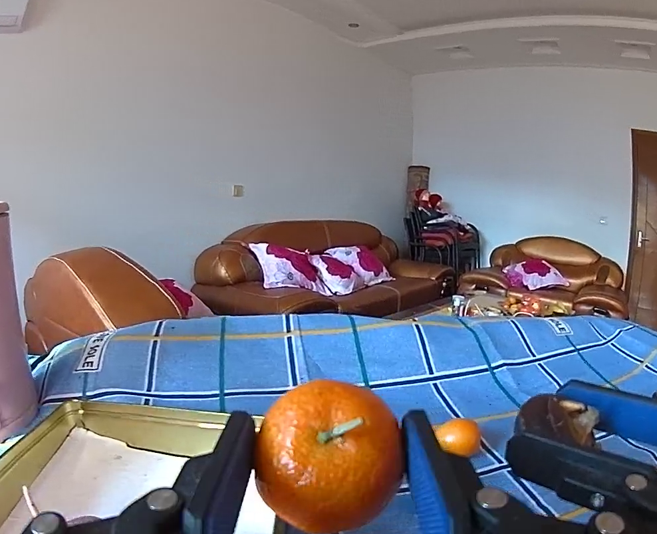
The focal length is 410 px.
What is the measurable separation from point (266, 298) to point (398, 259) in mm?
1888

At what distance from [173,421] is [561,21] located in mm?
4058

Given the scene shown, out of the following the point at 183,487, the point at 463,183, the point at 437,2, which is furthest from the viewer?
the point at 463,183

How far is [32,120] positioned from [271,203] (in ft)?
6.422

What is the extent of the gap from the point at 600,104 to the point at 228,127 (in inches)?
146.11

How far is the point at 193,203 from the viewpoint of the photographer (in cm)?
273.1

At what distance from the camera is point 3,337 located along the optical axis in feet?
0.977

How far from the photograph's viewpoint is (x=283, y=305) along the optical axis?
222.9cm

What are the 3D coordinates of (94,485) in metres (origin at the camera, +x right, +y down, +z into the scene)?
(-0.175, 0.156, 0.232)

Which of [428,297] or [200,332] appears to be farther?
[428,297]

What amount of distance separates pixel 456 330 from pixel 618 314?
316.5cm

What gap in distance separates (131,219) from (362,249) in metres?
1.836

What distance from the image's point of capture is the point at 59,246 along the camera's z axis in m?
2.035

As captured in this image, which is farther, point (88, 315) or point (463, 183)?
point (463, 183)

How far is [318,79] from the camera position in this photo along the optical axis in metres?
3.519

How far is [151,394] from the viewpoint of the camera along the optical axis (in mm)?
374

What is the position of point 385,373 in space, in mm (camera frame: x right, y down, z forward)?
(63, 117, 436)

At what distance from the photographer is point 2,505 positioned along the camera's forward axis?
0.561 ft

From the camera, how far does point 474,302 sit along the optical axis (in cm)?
216.9

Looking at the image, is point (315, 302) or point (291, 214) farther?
point (291, 214)

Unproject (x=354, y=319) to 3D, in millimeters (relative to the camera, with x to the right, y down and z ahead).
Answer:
(32, 64, 493)

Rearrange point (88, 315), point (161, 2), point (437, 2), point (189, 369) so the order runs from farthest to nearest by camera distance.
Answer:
point (437, 2) → point (161, 2) → point (88, 315) → point (189, 369)

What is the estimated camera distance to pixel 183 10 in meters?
2.403
